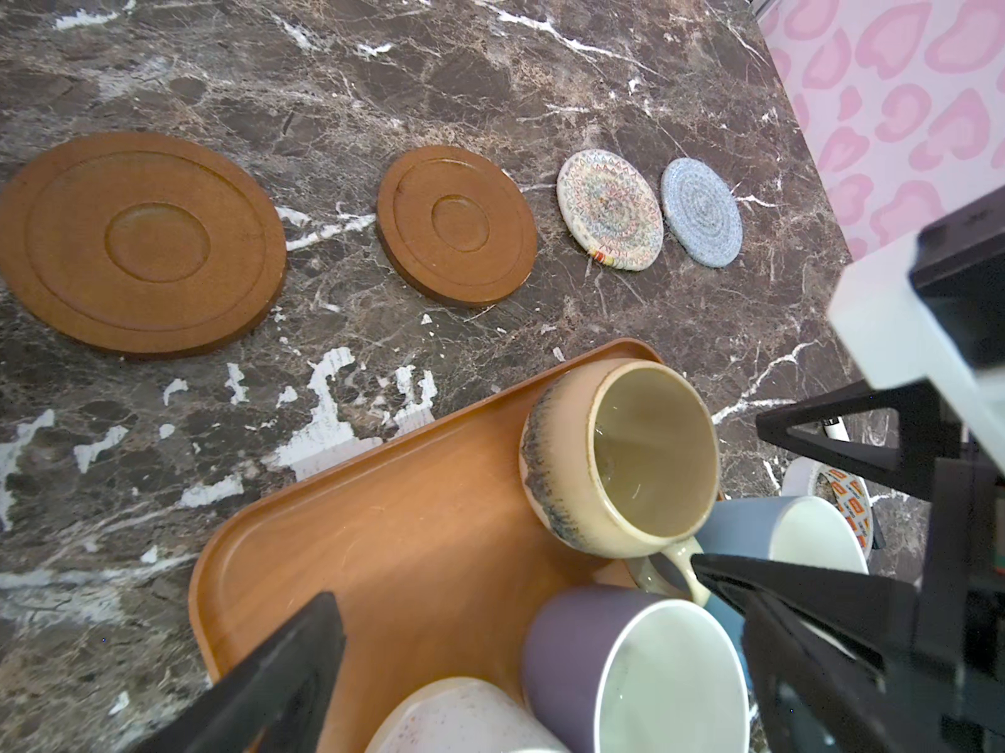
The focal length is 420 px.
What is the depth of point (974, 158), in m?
0.49
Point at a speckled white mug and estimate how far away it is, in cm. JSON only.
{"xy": [460, 715], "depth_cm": 16.5}
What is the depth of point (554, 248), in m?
0.33
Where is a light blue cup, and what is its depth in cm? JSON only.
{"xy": [782, 529], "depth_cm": 22.1}
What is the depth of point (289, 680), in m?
0.07
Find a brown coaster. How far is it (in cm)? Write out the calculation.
Position in the image: (142, 244)
Endpoints: (135, 355), (143, 133)
Span in the image = √((143 - 135)² + (355 - 133)²) = 222 px
Real span ≈ 10.9 cm
Distance = focal length · real span / span in the image = 420 · 10.9 / 222 = 20.6 cm
